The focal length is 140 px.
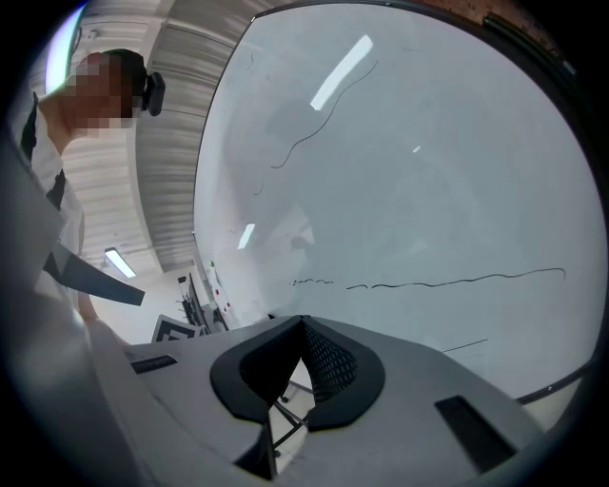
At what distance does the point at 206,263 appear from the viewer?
2.457 ft

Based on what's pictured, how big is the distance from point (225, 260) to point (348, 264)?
0.406 metres

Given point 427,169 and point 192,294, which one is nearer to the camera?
point 427,169

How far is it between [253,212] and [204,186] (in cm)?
41.4

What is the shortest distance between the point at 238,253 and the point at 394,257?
0.315 metres

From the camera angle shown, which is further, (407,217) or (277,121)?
(277,121)

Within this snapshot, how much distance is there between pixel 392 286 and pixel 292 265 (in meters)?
0.123

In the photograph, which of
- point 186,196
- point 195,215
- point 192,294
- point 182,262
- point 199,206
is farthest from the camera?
point 182,262

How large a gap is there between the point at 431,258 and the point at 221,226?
1.462 feet

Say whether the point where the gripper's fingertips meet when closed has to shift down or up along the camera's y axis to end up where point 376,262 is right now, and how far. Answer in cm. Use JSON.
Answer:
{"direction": "up", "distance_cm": 3.7}

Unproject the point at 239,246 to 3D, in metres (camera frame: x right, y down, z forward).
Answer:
(-0.146, 0.008, 0.308)

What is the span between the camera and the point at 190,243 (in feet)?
9.641

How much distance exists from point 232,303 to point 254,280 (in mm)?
296

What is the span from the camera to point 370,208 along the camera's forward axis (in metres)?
0.107

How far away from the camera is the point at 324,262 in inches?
6.01

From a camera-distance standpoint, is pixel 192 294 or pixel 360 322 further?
pixel 192 294

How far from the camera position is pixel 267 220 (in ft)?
0.683

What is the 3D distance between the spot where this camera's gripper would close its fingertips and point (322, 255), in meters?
0.066

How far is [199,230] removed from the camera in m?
0.708

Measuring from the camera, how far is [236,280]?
14.82 inches

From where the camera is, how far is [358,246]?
0.400ft

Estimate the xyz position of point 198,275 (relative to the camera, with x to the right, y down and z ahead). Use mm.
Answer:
(-2834, 863, 3310)

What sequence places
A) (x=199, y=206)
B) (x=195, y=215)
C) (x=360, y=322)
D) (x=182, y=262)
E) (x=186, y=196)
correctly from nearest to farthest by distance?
1. (x=360, y=322)
2. (x=199, y=206)
3. (x=195, y=215)
4. (x=186, y=196)
5. (x=182, y=262)

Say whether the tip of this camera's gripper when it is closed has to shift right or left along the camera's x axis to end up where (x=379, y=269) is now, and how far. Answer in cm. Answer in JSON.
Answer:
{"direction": "right", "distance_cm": 7.0}

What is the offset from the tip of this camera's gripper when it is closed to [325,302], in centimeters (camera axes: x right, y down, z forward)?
(3.3, 1.8, 5.6)

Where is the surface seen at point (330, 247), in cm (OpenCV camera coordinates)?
(2.7, 0.5, 14.3)

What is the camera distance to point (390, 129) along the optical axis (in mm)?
80
